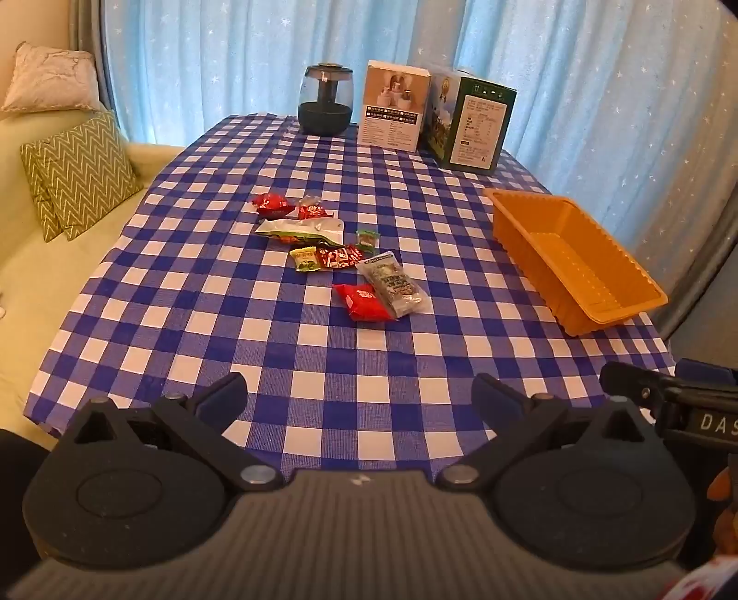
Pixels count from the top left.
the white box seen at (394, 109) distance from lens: 659 millimeters
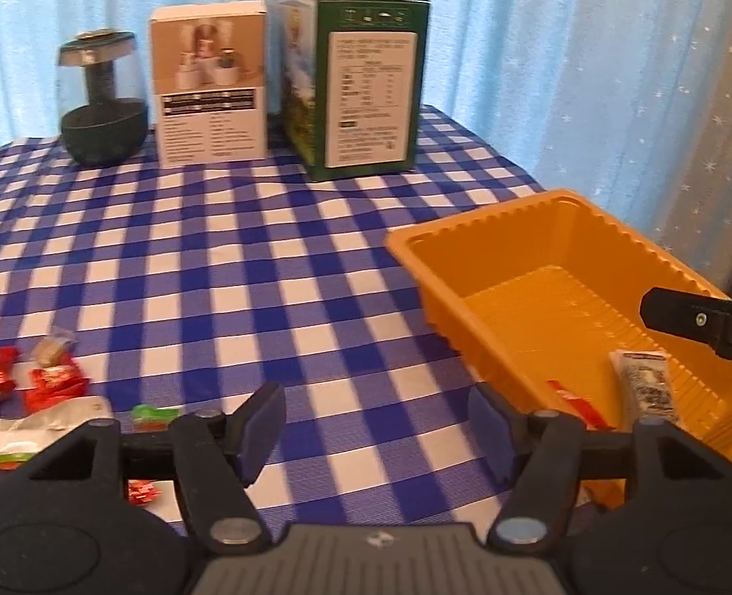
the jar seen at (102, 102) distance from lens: 519 millimeters
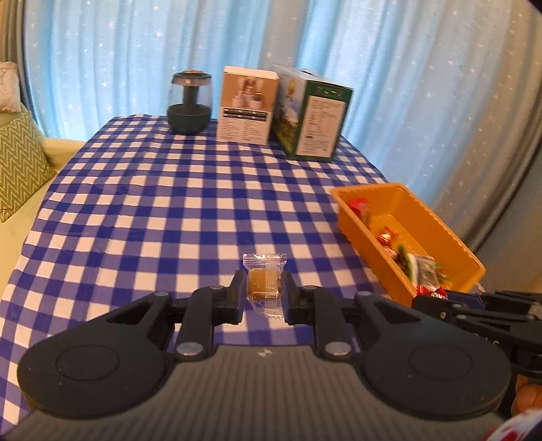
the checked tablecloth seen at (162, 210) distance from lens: 400 millimeters
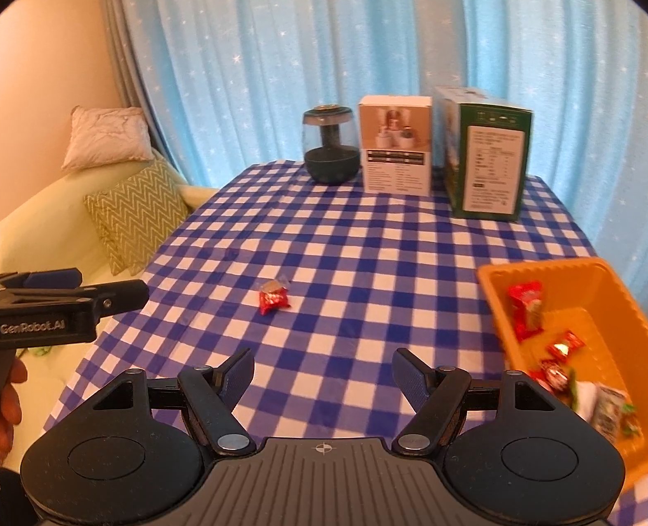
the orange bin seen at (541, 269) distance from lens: 297 millimeters
